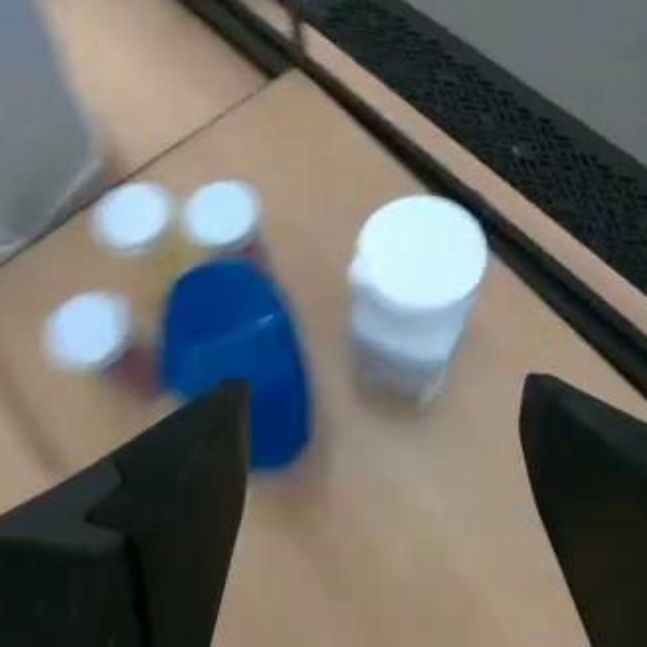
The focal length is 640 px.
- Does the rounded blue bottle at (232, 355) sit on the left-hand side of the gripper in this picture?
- Yes.
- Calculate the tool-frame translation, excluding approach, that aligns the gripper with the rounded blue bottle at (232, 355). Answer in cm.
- The in-plane displacement from the gripper axis to the rounded blue bottle at (232, 355) amounts to 3.6 cm to the left and 2.3 cm down.
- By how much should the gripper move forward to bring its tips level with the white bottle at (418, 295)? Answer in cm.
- The fingertips would come level with the white bottle at (418, 295) after a forward move of 7.8 cm.
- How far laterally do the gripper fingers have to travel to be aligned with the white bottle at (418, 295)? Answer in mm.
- The lateral offset of the white bottle at (418, 295) from the gripper fingertips is 16 mm to the right.
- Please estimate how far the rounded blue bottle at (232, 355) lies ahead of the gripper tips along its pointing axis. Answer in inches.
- The approach-axis offset between the TCP and the rounded blue bottle at (232, 355) is 2.5 in.
